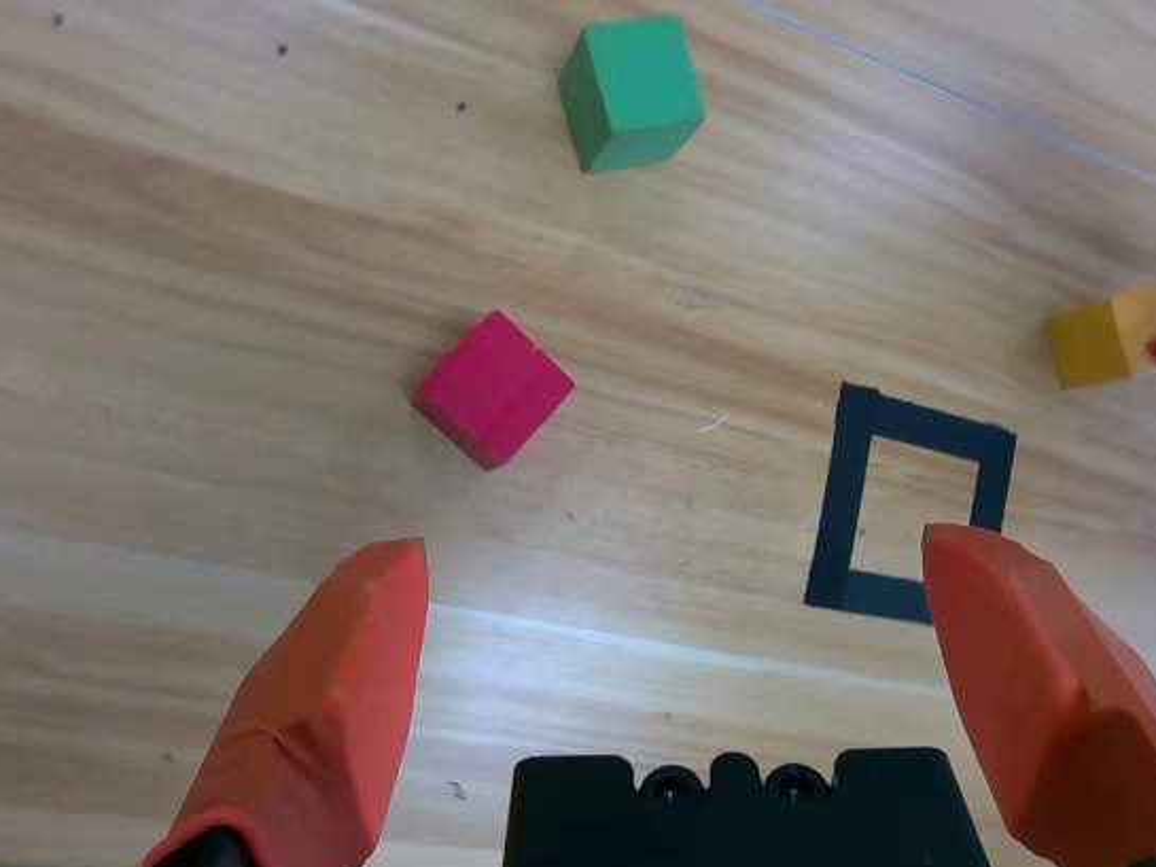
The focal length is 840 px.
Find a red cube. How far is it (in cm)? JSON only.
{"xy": [497, 386], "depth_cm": 29.2}
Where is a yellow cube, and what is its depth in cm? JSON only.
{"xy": [1101, 340], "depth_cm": 39.1}
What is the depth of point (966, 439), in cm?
40.2
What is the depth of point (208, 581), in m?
0.299
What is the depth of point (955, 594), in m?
0.128
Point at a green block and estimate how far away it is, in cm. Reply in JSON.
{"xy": [631, 79], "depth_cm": 30.7}
